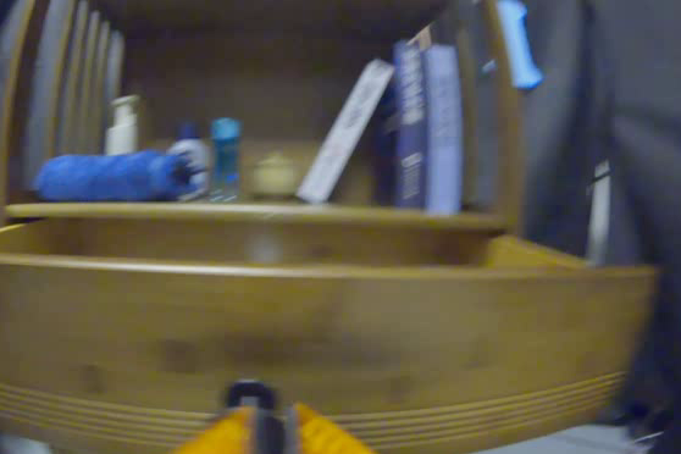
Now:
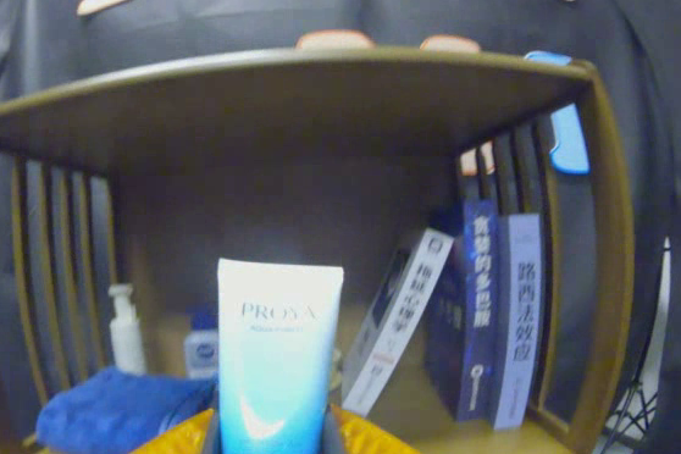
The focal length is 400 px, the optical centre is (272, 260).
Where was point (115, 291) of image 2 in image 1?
[120, 101]
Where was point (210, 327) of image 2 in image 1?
[191, 137]
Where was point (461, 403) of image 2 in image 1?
[398, 191]
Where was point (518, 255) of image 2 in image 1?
[439, 70]
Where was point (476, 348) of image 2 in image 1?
[409, 140]
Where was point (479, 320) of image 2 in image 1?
[410, 118]
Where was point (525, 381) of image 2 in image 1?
[452, 166]
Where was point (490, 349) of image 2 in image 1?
[420, 139]
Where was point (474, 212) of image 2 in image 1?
[406, 47]
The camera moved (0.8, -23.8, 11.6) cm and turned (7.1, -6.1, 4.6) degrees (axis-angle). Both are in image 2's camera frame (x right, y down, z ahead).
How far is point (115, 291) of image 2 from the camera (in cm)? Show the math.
In image 1: (120, 101)
Lens distortion: too large to triangulate
Depth by eye ≈ 49.0 cm
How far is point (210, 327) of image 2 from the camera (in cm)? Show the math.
In image 1: (191, 137)
Lens distortion: too large to triangulate
Depth by eye ≈ 52.9 cm
